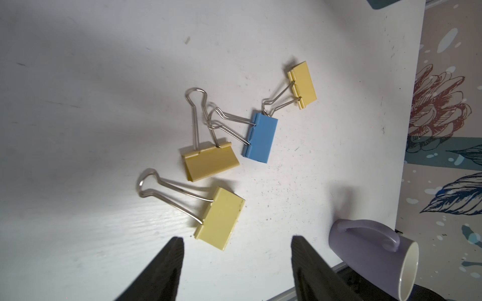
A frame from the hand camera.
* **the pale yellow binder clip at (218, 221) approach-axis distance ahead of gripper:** 5.6 cm
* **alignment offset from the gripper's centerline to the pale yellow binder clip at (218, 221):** 1.9 cm left, 4.9 cm down
